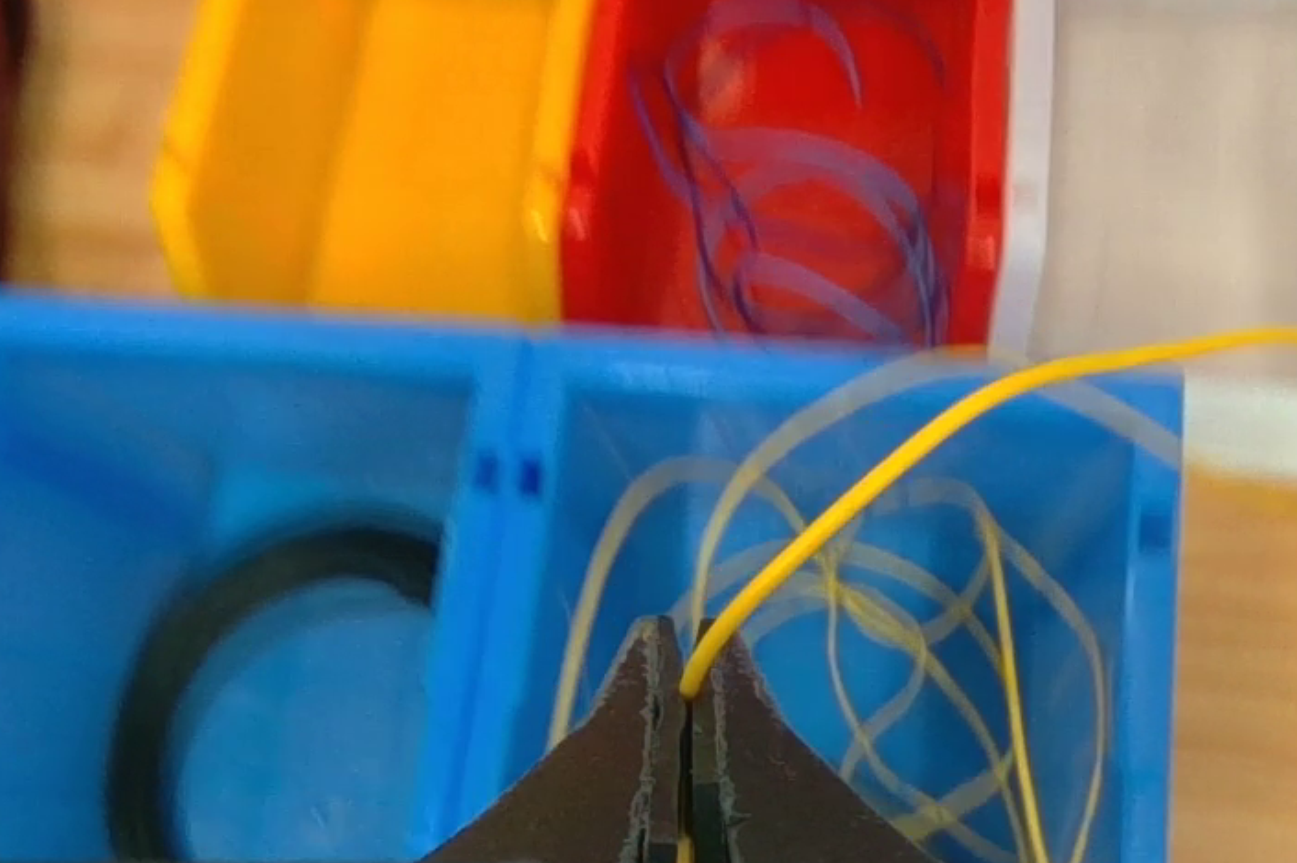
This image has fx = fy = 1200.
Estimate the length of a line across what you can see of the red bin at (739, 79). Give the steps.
Physical size ≈ 11.8 cm
Edge pixels: (584, 70), (1004, 95)
Apparent size = √((1004 − 584)² + (95 − 70)²) = 421 px
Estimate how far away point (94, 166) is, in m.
0.445
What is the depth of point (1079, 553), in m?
0.298
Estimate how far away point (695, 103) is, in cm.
41.9
